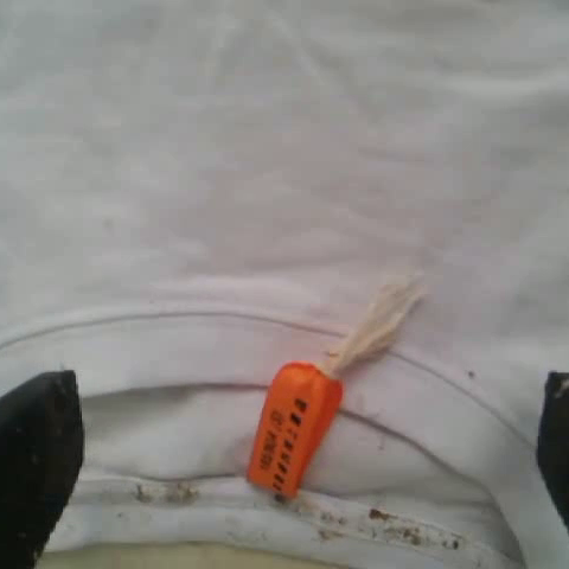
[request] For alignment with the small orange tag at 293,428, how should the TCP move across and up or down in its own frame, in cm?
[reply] Left 0.5 centimetres, down 1.6 centimetres
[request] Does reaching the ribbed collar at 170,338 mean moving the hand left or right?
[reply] Left
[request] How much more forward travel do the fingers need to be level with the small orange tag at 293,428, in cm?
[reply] 1.7 centimetres
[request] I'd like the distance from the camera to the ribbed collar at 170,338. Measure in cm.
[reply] 15.0 centimetres
